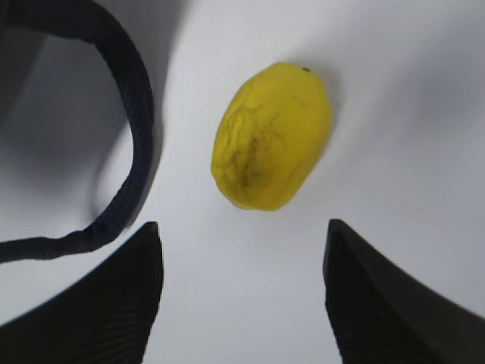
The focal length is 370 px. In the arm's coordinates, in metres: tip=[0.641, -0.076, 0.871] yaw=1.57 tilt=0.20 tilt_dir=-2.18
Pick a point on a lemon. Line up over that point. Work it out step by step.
Lemon: pixel (275, 127)
Going straight down, the gripper lands at: (253, 200)
Error right in the picture ≈ 0.008 m
Error up in the picture ≈ 0.031 m
Picture right, in the arm's axes = (cos(yaw), sin(yaw)) = (cos(1.57), sin(1.57)) = (0.001, 1.000)
Picture up, in the arm's axes = (-sin(yaw), cos(yaw)) = (-1.000, 0.001)
Move = error right · picture right + error up · picture up = 0.008 · (0.001, 1.000) + 0.031 · (-1.000, 0.001) = (-0.031, 0.008) m
New position = tip + move = (0.641, -0.076) + (-0.031, 0.008) = (0.610, -0.068) m
Distance to move = √((-0.031)² + 0.008²) = 0.032 m
Already lined up (within 0.02 m)? 0.032 ≥ 0.02, so no
